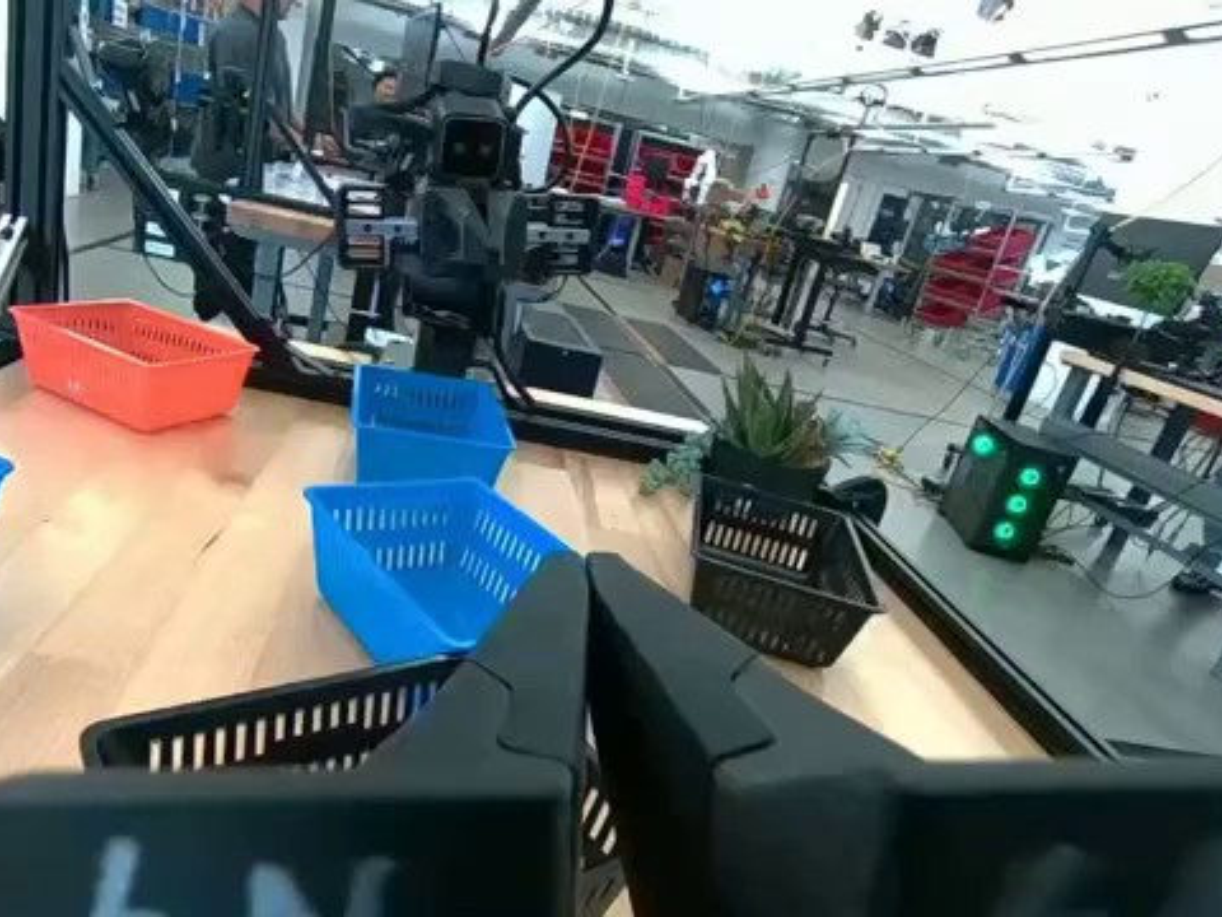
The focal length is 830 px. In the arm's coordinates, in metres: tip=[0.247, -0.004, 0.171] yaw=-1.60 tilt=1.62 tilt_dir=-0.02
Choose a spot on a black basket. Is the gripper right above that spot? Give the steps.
Black basket: at (780, 582)
Where the gripper would land: below the picture
Offset right in the picture ≈ 0.170 m
Offset up in the picture ≈ 0.324 m
Picture right, in the arm's axes = (cos(yaw), sin(yaw)) = (cos(-1.60), sin(-1.60)) = (-0.029, -1.000)
Picture up, in the arm's axes = (-sin(yaw), cos(yaw)) = (1.000, -0.029)
Move = offset right × picture right + offset up × picture up = 0.170 × (-0.029, -1.000) + 0.324 × (1.000, -0.029) = (0.319, -0.179) m
New position = tip + move = (0.247, -0.004) + (0.319, -0.179) = (0.566, -0.183) m
Length of the move = √(0.319² + (-0.179)²) = 0.366 m
Lined up (within 0.02 m)? 0.366 ≥ 0.02, so no
